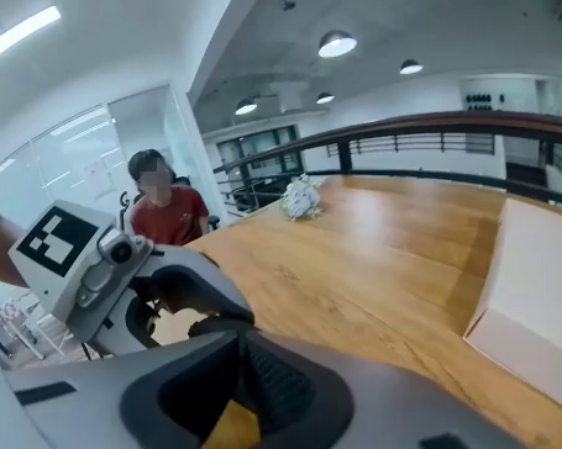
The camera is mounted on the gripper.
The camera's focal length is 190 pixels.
estimated depth of the spot at pixel [348, 119] (cm) = 552.7
camera-nearest of the spot at pixel [224, 84] and the spot at pixel [293, 342] = spot at pixel [293, 342]
the spot at pixel [345, 135] camera depth (cm) = 90.6
range the spot at pixel [346, 163] to the spot at pixel [345, 135] (cm) = 14.9
nearer of the spot at pixel [305, 317] and the spot at pixel [346, 163] = spot at pixel [305, 317]
measured distance the spot at pixel [224, 84] to the spot at pixel [305, 317] (cm) = 518.4
